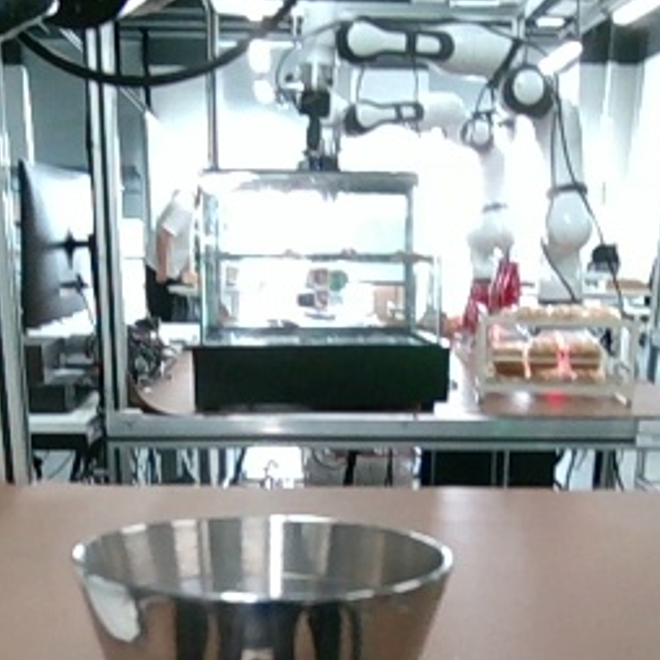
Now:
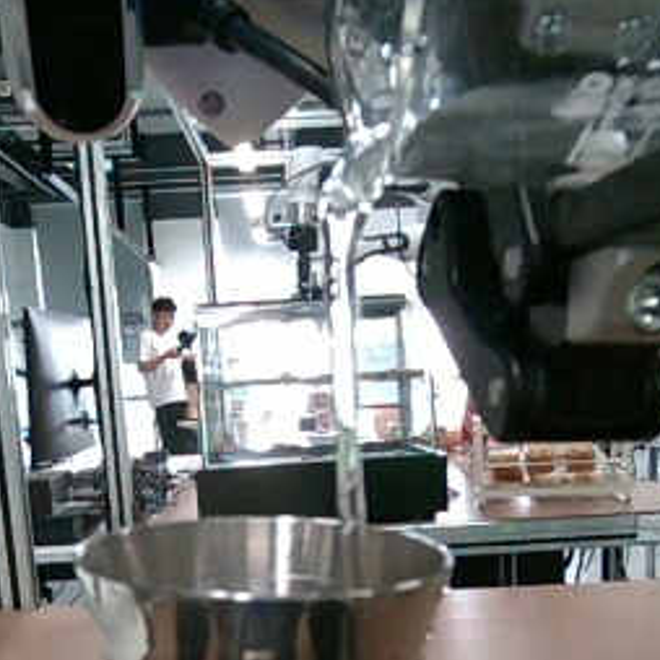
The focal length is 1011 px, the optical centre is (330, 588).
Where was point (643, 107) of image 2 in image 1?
moved
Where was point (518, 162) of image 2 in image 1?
moved
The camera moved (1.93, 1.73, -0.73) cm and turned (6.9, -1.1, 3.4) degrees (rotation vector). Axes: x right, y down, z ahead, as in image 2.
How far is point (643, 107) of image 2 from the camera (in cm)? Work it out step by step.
In image 1: it moved, so can't triangulate
Depth by eye ~ 16.3 cm
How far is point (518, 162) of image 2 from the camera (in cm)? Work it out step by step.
In image 1: it moved, so can't triangulate
Depth by eye ~ 18.3 cm
